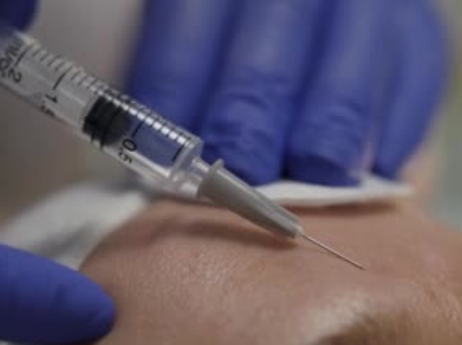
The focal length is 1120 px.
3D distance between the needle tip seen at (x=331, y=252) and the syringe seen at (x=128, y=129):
1.8 inches.
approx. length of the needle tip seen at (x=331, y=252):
0.5 inches.
